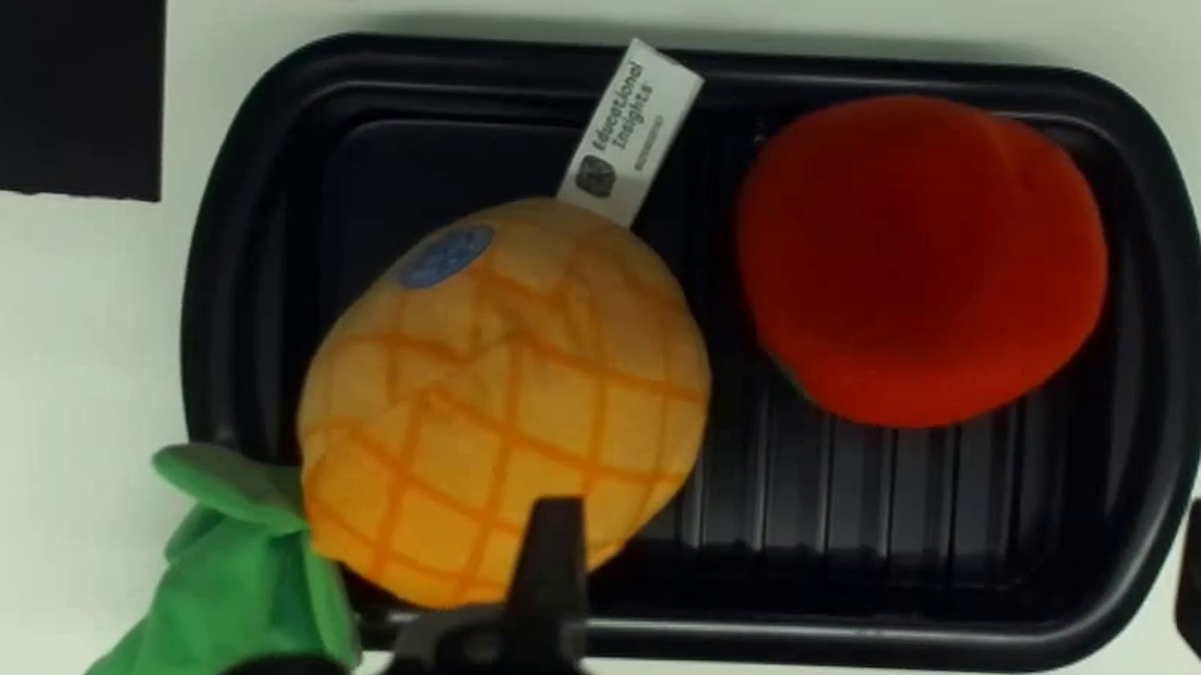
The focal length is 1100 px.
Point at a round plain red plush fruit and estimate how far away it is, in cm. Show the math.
Position in the image: (923, 242)
Opposite edges: (740, 261), (1107, 261)
Apparent size = 1107 - 740 = 367 px
Real size ≈ 8.0 cm
Depth = focal length * real size / apparent size = 1100 * 8.0 / 367 = 24.0 cm
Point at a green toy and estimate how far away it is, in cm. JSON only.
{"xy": [248, 600], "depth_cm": 24.7}
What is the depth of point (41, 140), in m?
0.299
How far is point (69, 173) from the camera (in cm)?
30.0
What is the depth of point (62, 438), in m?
0.305
